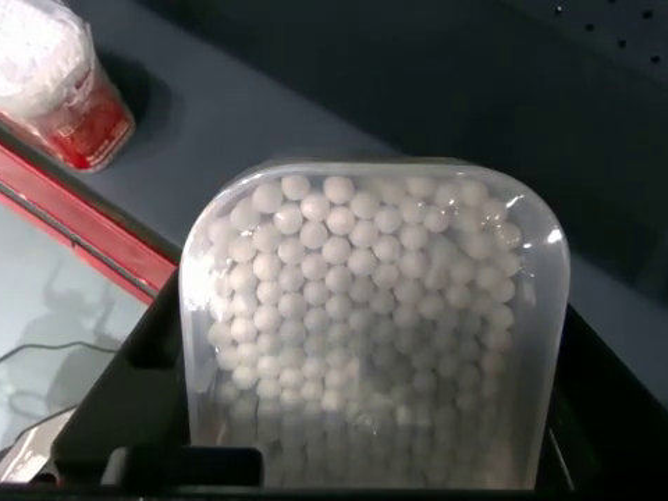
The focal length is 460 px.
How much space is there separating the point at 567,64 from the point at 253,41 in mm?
223

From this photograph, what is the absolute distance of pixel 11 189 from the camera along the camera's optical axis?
31.3 centimetres

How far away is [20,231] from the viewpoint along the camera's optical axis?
1.257 meters

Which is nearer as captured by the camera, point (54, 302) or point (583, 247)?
point (583, 247)

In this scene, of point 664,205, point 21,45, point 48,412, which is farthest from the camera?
point 48,412

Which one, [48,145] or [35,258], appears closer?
[48,145]

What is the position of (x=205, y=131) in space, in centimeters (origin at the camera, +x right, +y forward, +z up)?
(-8.6, 30.4, 7.9)

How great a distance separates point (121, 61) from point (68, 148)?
9.1 centimetres

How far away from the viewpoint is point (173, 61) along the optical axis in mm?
321

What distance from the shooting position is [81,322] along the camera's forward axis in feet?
3.931

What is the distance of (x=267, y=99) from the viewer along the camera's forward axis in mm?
315

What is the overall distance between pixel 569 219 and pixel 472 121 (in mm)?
88

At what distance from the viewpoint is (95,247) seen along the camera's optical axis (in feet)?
0.995

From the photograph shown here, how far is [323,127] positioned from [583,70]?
0.623ft

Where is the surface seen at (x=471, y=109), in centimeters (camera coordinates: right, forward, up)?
(9.3, 31.9, 9.6)

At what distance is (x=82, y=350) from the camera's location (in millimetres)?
1183

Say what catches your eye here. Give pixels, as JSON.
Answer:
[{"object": "swab pack", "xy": [369, 320]}]

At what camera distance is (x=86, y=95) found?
0.793 feet
